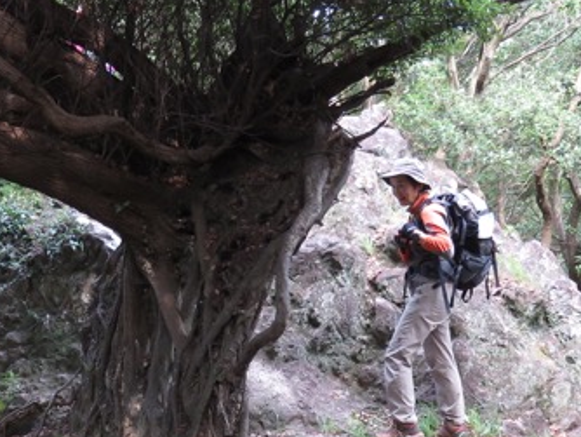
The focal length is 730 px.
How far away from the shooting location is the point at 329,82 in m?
4.99

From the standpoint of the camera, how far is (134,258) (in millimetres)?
5031

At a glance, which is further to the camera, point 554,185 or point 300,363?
point 554,185

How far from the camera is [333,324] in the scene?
25.1 feet

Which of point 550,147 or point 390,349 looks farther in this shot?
point 550,147

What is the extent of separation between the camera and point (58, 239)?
8131mm

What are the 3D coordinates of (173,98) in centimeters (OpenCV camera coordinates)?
(-78, -80, 482)

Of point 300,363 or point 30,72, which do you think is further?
point 300,363

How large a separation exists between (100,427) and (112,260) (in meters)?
2.27

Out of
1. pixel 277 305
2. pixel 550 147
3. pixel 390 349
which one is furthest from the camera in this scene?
pixel 550 147

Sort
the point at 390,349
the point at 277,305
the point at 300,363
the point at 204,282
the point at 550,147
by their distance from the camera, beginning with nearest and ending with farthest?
the point at 277,305 → the point at 204,282 → the point at 390,349 → the point at 300,363 → the point at 550,147

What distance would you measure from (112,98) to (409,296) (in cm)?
289

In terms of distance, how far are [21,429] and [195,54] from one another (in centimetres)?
395

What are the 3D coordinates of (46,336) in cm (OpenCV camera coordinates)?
(-258, 124, 764)

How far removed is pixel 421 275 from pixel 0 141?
343 cm

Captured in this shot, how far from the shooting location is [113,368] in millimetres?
5513

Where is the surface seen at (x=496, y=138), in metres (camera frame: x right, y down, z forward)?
(3.76, -1.48, 13.65)

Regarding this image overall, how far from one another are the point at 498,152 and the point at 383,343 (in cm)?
695

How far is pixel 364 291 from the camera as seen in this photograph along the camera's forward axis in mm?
8027

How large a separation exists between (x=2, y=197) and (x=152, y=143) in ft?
19.0

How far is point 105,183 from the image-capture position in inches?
179

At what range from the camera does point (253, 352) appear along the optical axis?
4.28m

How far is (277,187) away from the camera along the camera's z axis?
5.01 metres
